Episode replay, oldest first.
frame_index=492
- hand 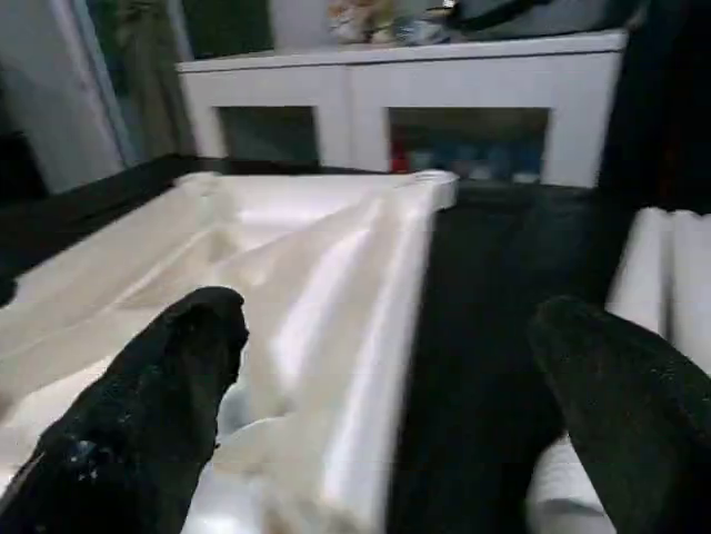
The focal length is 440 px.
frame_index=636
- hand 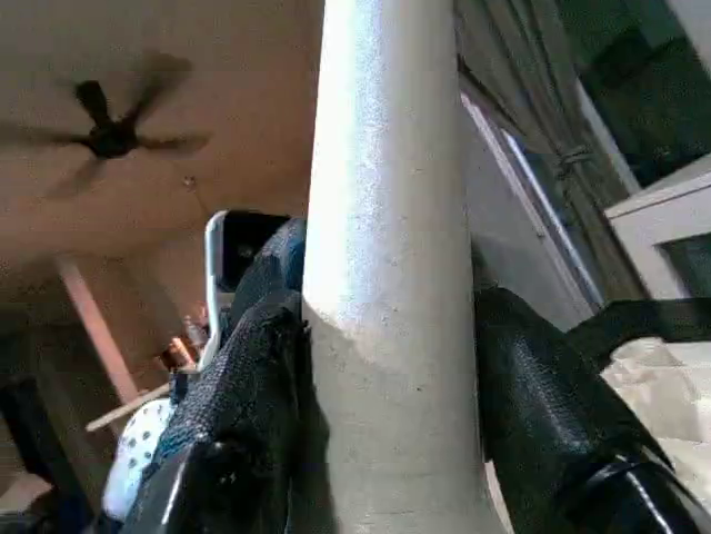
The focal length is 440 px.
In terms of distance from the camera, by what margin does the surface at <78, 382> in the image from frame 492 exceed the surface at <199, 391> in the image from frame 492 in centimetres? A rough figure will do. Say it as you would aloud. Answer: twenty centimetres
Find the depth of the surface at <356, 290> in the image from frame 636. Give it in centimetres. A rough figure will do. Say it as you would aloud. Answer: nine centimetres
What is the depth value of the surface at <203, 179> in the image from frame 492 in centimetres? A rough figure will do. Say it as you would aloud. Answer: fifty-two centimetres
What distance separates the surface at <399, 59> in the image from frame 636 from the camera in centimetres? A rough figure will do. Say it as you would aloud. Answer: eleven centimetres
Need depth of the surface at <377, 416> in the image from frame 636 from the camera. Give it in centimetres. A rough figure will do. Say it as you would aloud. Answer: eight centimetres
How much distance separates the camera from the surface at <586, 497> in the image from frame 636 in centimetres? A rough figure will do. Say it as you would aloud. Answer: six centimetres
